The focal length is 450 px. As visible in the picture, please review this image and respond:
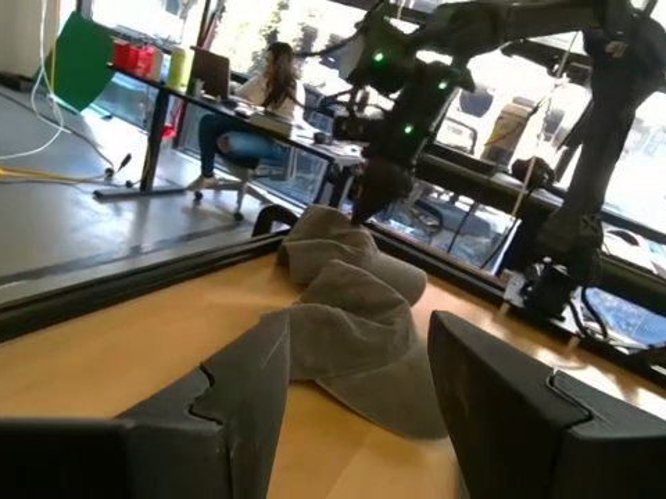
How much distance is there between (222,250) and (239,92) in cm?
287.0

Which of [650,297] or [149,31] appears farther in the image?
[149,31]

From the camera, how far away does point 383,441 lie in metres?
0.349

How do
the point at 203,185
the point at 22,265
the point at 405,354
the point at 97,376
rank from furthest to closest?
the point at 203,185
the point at 22,265
the point at 405,354
the point at 97,376

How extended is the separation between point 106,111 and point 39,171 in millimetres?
1785

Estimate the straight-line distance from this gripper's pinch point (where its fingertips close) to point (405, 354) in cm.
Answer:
31.5

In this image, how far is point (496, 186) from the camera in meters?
1.149

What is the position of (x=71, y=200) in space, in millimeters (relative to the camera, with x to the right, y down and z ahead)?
(-1674, -315, 2765)

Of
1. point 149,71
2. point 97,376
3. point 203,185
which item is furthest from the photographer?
point 203,185

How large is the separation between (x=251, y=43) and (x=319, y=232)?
12.249 ft

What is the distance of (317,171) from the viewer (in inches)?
140.12

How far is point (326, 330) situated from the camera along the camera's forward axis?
390 mm

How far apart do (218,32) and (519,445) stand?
4.430 meters

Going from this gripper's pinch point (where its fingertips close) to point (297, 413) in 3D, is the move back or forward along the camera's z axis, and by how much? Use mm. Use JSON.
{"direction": "forward", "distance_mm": 233}

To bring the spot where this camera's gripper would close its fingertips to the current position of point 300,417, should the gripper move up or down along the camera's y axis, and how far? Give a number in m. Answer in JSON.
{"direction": "down", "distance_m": 0.109}

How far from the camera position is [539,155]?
4.245 ft

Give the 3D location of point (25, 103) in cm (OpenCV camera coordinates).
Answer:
(-311.2, -148.2, 434.2)

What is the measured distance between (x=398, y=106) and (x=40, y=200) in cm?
279.8

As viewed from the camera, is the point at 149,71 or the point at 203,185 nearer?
the point at 149,71

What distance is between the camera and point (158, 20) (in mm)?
4287

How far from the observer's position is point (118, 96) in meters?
4.442

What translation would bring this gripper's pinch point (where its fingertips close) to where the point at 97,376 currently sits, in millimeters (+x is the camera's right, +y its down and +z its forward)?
(-169, 69, 194)

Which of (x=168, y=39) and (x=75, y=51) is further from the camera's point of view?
(x=168, y=39)

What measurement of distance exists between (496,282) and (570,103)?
88.3 centimetres

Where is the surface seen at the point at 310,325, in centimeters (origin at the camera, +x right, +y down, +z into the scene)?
(-2.1, 6.6, 38.9)

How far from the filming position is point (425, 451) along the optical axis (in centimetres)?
35.7

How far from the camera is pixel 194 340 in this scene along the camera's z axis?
38.1cm
